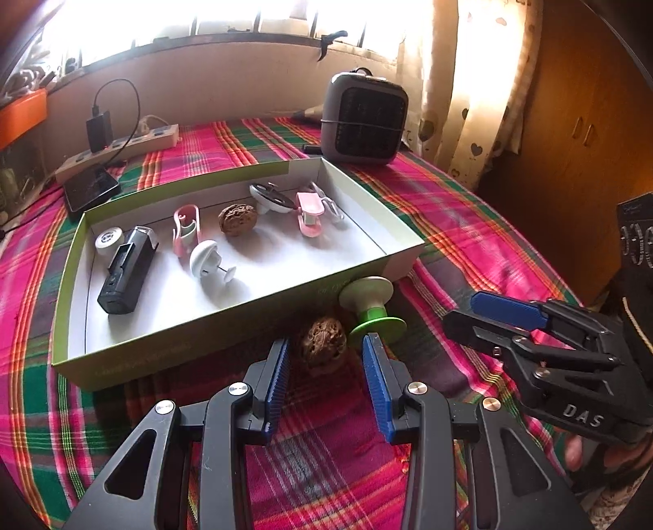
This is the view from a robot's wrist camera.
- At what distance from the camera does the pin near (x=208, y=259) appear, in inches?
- around 5.7 inches
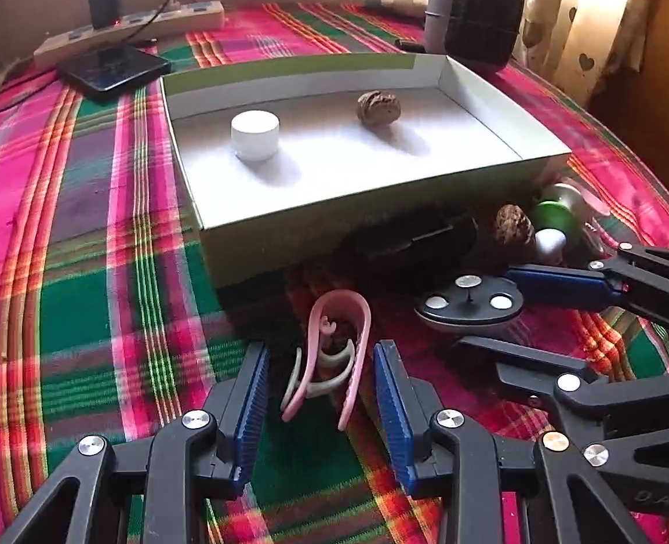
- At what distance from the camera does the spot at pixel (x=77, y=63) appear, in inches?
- around 9.9 inches
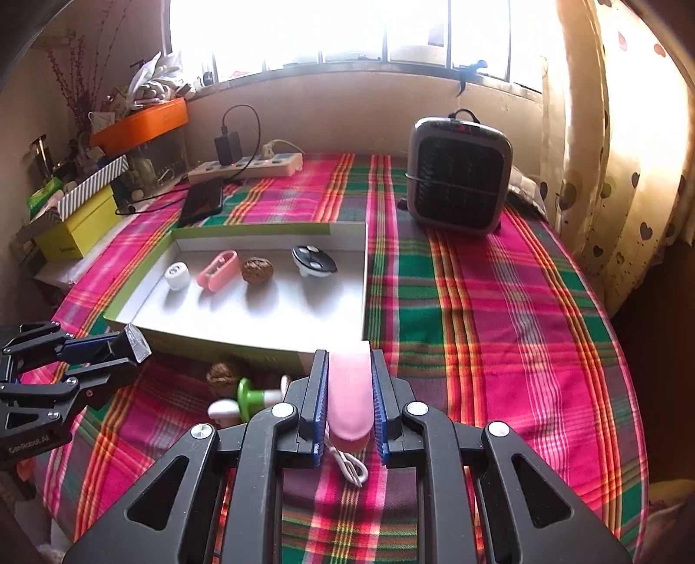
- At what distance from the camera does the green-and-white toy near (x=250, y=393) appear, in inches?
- around 5.7 inches
